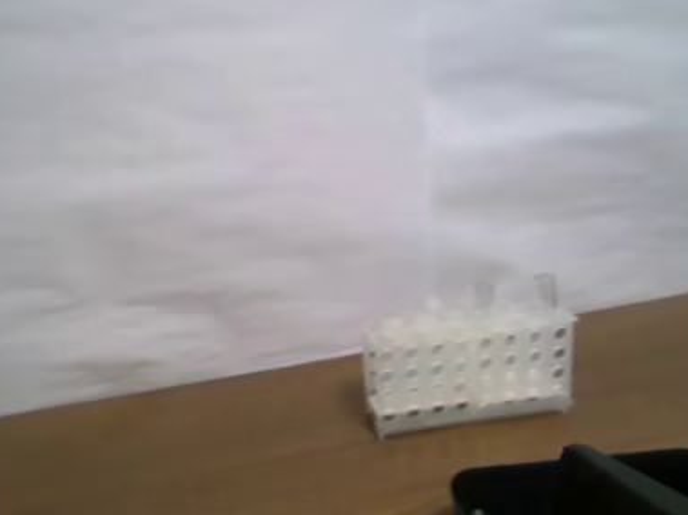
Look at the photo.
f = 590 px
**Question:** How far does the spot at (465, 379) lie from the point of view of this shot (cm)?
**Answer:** Depth: 53.5 centimetres.

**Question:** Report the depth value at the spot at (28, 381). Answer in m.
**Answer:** I'd say 0.593 metres.

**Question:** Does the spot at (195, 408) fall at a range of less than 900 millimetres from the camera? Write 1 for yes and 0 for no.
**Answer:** 1

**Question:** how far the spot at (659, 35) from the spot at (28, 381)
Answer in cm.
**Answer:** I'd say 79.0 centimetres.

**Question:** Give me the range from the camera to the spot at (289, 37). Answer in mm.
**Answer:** 581 millimetres or so.

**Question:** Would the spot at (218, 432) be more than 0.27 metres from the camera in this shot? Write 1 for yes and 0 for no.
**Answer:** 1

